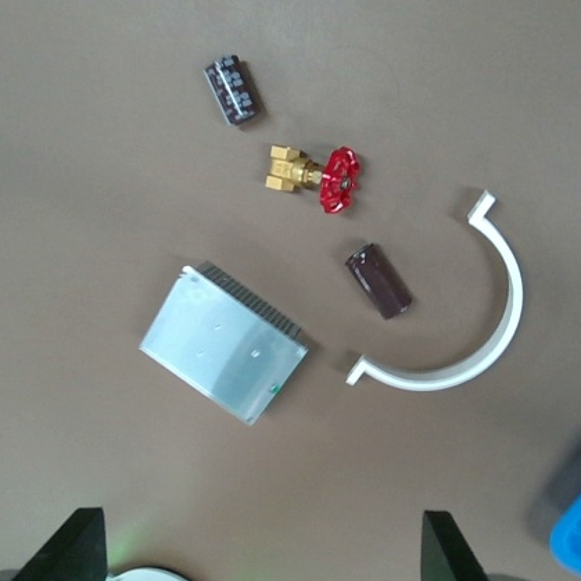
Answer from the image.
The darker capacitor seen at (x=235, y=92) is approximately 3.0cm in width.
The distance from the brown capacitor seen at (x=379, y=282) to the darker capacitor seen at (x=235, y=92) is 19.0cm.
The camera sees the darker capacitor seen at (x=235, y=92) at a depth of 41.8cm.
Looking through the camera, the brown capacitor seen at (x=379, y=282) is about 45.4cm away.
